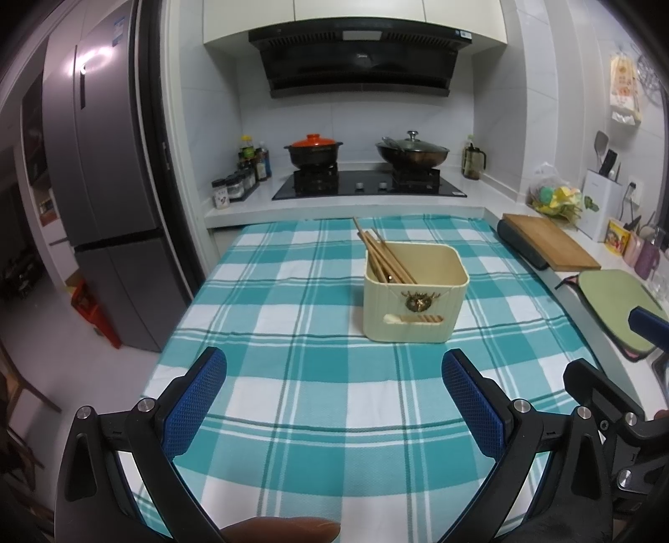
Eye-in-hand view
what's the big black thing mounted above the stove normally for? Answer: it's a range hood, used to suck up smoke and steam while cooking.
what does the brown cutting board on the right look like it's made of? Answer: it looks like it's made of wood.
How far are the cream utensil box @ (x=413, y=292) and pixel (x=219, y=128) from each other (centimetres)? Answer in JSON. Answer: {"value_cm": 104.6}
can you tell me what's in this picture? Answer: a gripper's view of a kitchen with a teal and white checked cloth, a cream container holding some wooden sticks, and two pots on a black stove at the back.
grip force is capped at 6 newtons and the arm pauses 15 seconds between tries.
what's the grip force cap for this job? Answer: 6 newtons
